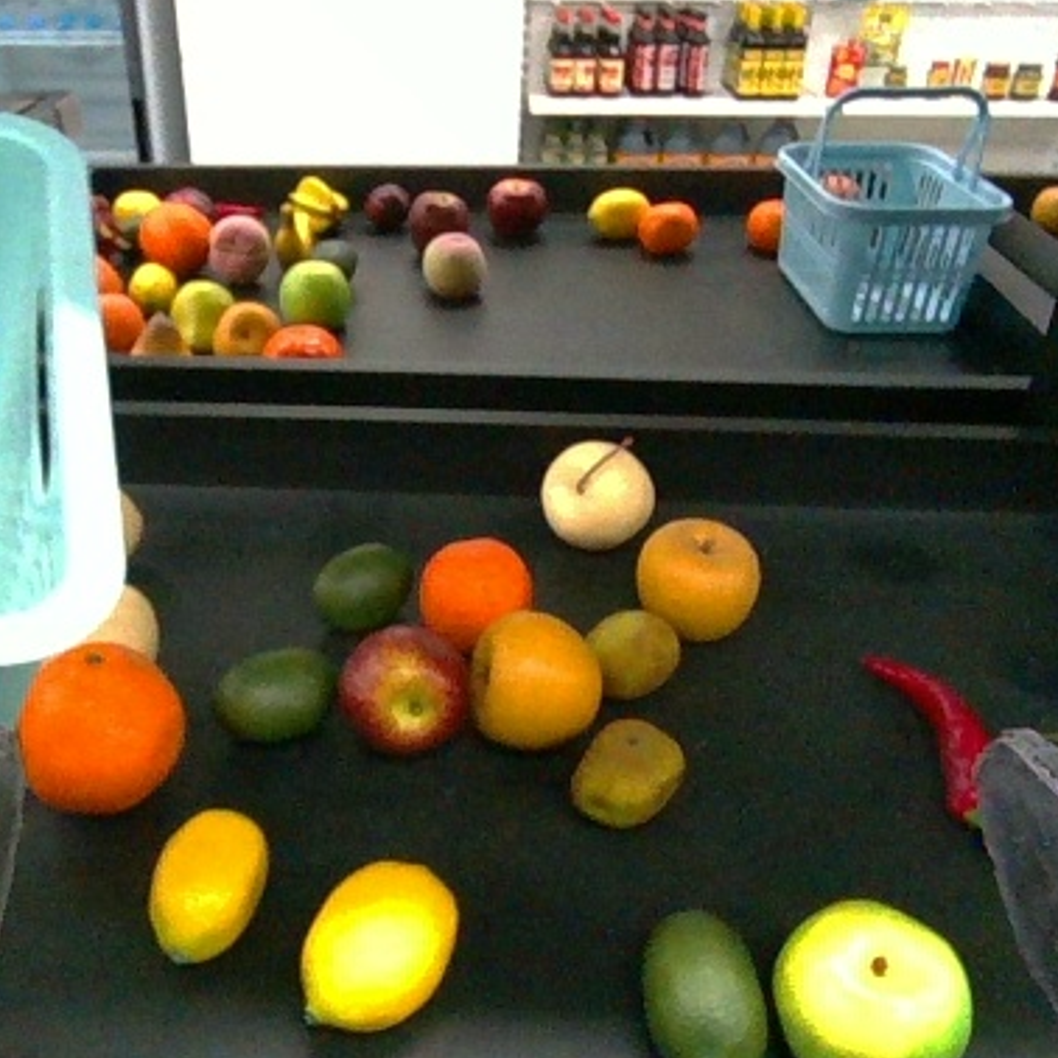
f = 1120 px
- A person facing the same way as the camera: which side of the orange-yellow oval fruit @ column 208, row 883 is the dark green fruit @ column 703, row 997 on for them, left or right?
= right
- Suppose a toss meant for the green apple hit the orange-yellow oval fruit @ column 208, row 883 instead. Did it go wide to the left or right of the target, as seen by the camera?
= left
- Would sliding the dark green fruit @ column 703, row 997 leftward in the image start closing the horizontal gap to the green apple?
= no
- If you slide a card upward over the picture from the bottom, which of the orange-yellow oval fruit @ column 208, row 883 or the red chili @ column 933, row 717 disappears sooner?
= the orange-yellow oval fruit
